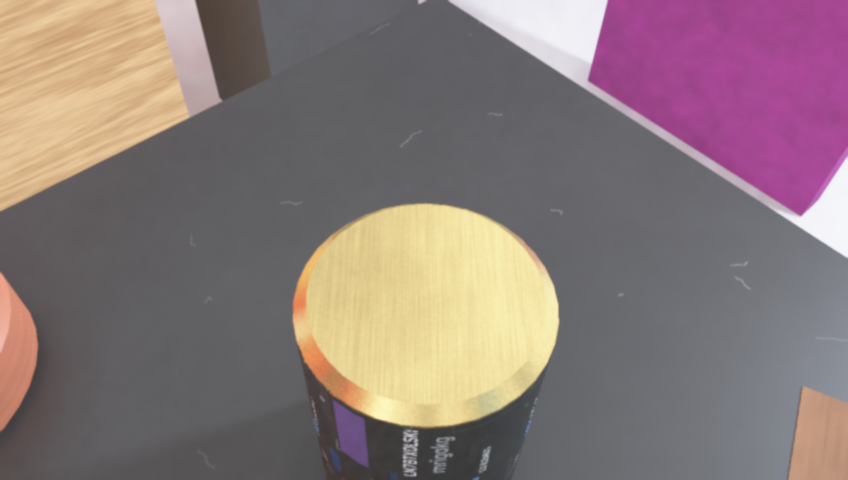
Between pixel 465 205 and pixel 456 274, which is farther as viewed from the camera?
pixel 465 205

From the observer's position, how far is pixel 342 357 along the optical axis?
187mm

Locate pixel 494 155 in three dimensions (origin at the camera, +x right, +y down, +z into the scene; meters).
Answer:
(0.038, -0.046, 0.391)

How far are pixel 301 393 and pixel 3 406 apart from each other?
0.114 m

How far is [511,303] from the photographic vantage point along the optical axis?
199mm

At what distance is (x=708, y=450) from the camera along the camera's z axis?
0.290 meters

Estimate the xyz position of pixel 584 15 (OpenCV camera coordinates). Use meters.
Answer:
(0.427, -0.598, 1.936)

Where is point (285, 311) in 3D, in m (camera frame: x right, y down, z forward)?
(-0.062, 0.032, 0.326)

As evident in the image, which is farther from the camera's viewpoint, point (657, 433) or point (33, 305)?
point (33, 305)

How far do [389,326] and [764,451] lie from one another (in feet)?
0.606

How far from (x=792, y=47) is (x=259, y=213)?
1.268m

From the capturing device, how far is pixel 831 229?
1.484m

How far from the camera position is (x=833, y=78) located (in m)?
1.297

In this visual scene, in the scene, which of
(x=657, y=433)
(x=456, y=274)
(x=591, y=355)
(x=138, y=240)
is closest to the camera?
(x=456, y=274)

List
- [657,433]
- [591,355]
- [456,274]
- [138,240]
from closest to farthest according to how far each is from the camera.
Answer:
1. [456,274]
2. [657,433]
3. [591,355]
4. [138,240]

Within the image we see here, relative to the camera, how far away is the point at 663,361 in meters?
0.315

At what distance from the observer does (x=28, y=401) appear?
0.971 ft

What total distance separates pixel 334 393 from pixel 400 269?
0.040 meters

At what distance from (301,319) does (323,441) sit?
5.3cm

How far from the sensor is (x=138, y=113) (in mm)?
1205

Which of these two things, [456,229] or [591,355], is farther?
[591,355]

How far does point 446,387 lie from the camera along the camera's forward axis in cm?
18.3

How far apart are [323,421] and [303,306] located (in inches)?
1.45
